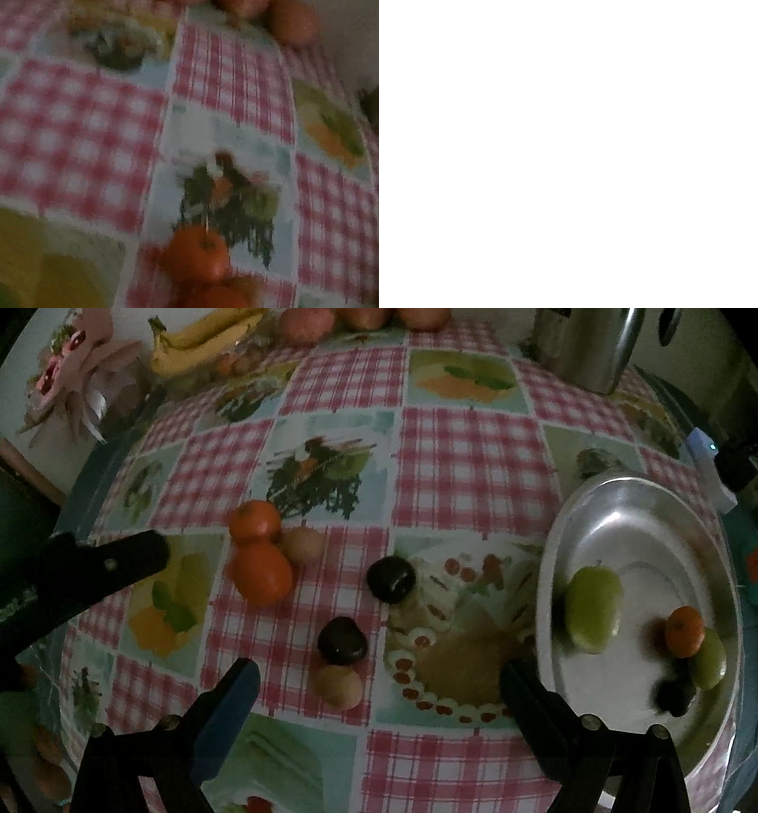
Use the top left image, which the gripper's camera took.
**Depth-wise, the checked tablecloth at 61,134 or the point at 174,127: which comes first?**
The checked tablecloth at 61,134

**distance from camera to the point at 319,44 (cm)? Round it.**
46 cm

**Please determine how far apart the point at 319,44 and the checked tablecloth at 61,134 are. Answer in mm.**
426 mm

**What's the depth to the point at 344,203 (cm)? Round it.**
29 cm

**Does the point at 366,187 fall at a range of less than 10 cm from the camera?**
No

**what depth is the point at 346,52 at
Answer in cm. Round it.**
47 cm

